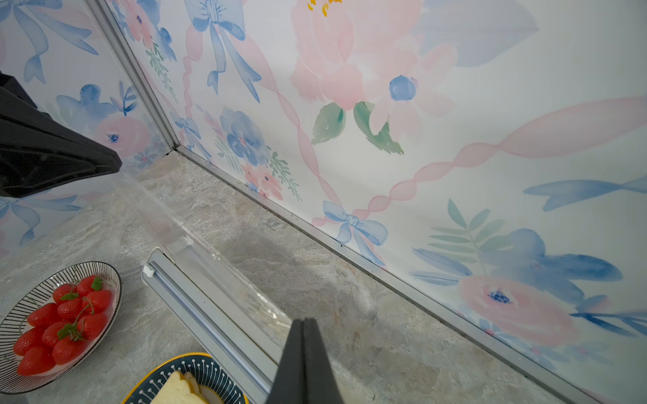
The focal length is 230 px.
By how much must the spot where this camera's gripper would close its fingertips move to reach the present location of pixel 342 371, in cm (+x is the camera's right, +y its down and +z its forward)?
(5.3, 20.9, 27.6)

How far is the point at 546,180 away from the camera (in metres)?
0.23

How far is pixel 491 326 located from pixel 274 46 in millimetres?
564

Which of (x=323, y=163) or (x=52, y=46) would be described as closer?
(x=323, y=163)

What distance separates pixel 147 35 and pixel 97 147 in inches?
20.41

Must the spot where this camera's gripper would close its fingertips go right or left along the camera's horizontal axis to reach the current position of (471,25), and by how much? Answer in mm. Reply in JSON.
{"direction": "right", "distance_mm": 141}

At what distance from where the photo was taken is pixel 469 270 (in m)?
0.36

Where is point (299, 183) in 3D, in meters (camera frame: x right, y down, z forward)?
(-0.023, -0.038, 0.496)

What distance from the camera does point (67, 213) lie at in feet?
2.10

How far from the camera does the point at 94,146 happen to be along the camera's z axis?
0.16 m

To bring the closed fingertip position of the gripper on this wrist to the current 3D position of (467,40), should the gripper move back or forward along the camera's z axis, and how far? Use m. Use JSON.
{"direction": "forward", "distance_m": 0.109}

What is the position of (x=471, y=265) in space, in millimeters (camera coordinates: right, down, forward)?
(251, 92, 349)

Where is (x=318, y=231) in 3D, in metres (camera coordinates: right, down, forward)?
(0.022, 0.068, 0.551)

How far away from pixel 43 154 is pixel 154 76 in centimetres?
58.6

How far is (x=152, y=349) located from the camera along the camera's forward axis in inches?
15.72

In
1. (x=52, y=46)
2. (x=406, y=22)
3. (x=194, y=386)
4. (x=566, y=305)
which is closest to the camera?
(x=406, y=22)

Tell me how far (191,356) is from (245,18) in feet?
1.62

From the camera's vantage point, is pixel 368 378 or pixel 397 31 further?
pixel 368 378

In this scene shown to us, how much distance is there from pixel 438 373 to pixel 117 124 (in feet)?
3.09

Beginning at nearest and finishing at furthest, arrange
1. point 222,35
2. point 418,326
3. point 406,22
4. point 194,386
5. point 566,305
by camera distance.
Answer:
point 406,22
point 566,305
point 194,386
point 222,35
point 418,326

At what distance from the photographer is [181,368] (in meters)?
0.36

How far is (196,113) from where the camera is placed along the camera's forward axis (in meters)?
0.59

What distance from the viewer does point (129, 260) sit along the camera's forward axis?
50.7 cm

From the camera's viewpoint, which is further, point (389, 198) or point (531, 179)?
point (389, 198)

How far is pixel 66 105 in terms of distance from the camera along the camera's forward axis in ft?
1.84

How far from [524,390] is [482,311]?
108 millimetres

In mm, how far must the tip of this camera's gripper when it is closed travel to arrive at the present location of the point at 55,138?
201
